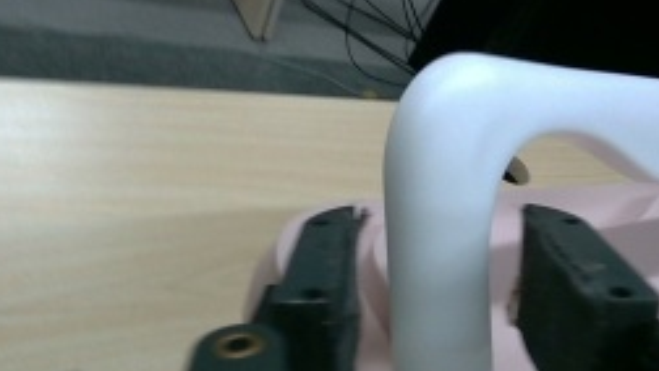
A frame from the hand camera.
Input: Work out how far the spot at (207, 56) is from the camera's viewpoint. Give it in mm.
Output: 1613 millimetres
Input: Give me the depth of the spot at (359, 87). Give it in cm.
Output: 174.6 centimetres
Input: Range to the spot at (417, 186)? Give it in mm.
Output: 86 millimetres
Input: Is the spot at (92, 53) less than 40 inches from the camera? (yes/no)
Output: no
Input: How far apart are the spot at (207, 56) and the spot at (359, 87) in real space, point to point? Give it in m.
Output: 0.445 metres
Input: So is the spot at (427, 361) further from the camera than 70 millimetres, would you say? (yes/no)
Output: yes
